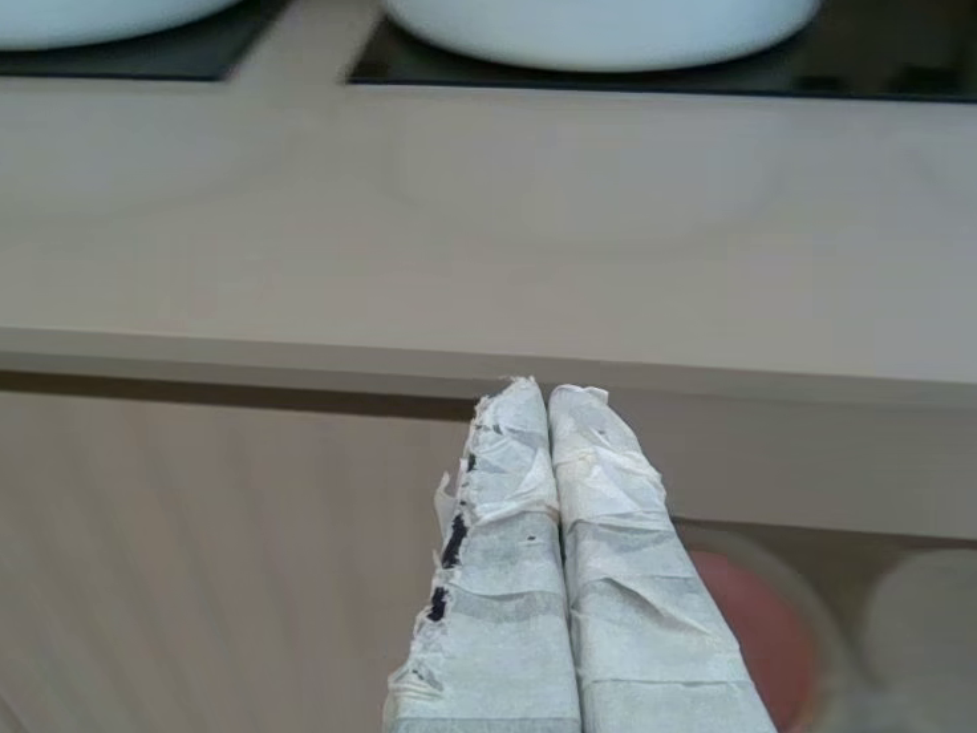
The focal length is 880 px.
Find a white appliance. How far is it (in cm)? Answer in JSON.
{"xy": [546, 23], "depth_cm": 54.7}
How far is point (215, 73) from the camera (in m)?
0.583
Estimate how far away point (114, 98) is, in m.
0.562
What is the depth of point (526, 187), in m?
0.470
